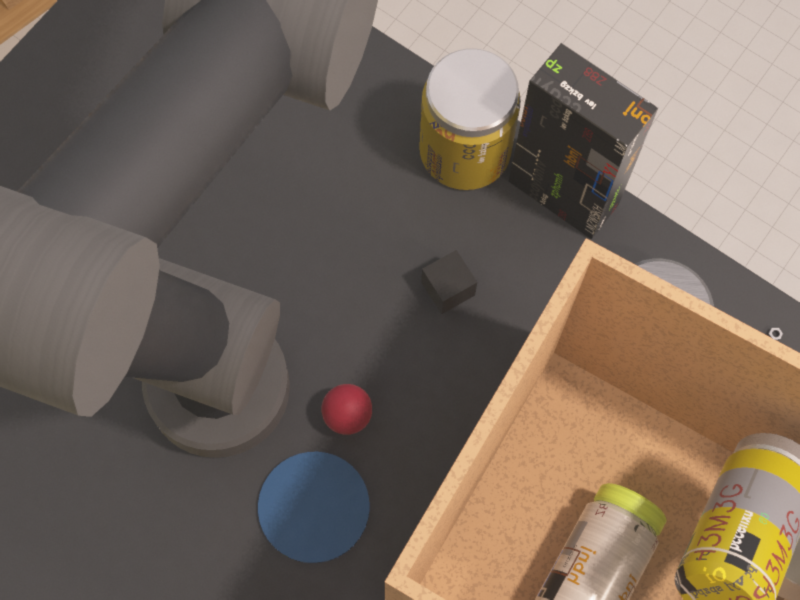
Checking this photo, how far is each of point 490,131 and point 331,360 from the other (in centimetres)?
22.4

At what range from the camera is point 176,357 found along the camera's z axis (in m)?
0.786

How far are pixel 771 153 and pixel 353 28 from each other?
154.7 cm

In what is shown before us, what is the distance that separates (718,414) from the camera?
1.003m

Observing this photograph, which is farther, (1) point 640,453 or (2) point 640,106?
(1) point 640,453

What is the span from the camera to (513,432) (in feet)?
3.485

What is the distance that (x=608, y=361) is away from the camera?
103.3 cm

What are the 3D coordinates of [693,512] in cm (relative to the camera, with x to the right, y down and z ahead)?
(22.9, 16.6, 104.2)

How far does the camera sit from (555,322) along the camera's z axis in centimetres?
88.0

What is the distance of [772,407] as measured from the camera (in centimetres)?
93.5

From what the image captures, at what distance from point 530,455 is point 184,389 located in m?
0.294

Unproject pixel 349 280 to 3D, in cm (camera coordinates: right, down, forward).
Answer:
(-4.2, -1.6, 110.6)

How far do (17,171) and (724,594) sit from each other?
67.2cm

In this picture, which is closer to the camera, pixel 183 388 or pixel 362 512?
pixel 183 388

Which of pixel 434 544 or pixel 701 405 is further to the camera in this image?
pixel 701 405

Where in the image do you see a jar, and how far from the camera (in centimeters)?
(469, 118), 103.1 centimeters

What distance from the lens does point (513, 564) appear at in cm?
102.8

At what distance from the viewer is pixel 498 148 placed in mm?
1068
